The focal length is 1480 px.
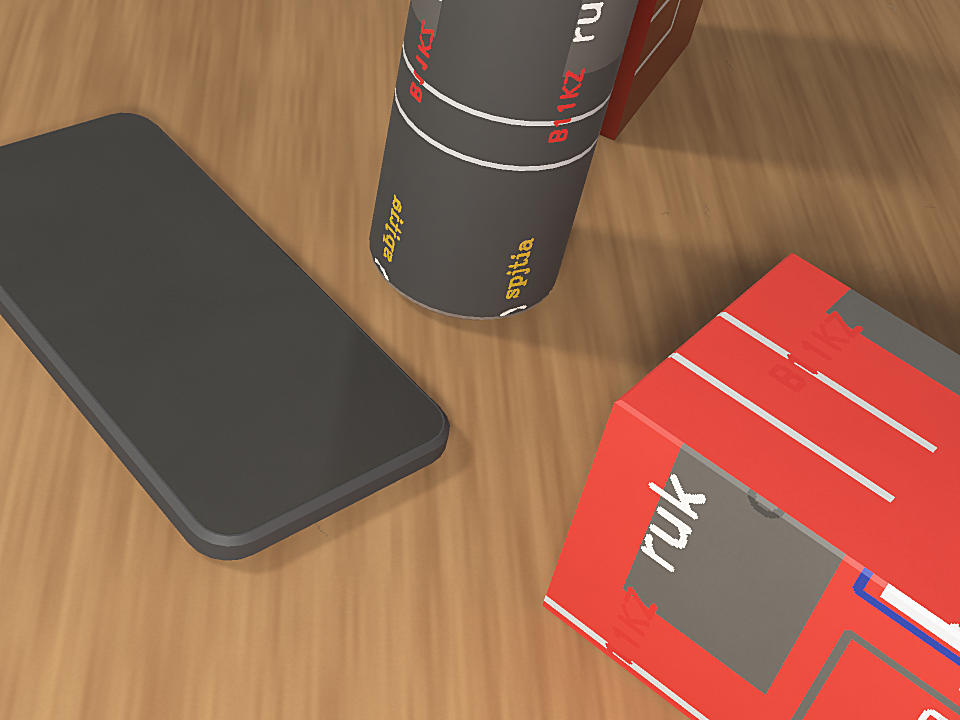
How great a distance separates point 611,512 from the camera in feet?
0.992

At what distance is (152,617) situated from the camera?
31.2 centimetres

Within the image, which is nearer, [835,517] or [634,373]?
[835,517]

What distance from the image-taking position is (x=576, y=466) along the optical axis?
366mm

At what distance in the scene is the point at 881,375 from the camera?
0.306 meters

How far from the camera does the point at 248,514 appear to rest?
32.5 centimetres

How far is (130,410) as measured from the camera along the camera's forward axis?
341 millimetres

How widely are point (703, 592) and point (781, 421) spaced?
3.8 centimetres

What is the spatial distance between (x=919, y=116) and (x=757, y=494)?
0.931 feet

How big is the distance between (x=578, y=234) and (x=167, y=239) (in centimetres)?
12.0

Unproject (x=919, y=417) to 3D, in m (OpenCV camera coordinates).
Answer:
(0.089, 0.012, 0.299)

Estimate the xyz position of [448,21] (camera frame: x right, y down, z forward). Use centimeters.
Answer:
(-0.7, -7.7, 33.7)

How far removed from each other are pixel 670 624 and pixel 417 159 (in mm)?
131

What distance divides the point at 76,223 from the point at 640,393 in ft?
0.559

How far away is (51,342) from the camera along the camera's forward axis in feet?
1.153

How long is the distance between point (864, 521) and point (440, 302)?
147 mm

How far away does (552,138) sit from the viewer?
0.354 meters

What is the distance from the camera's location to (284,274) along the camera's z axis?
0.384 metres

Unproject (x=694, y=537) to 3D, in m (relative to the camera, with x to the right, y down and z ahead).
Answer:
(0.042, 0.035, 0.290)

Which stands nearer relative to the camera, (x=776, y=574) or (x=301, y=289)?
(x=776, y=574)

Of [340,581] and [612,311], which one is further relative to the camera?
[612,311]

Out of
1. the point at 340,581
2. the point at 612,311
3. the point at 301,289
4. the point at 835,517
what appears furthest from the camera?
the point at 612,311

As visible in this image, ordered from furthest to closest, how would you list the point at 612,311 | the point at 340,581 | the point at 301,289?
1. the point at 612,311
2. the point at 301,289
3. the point at 340,581
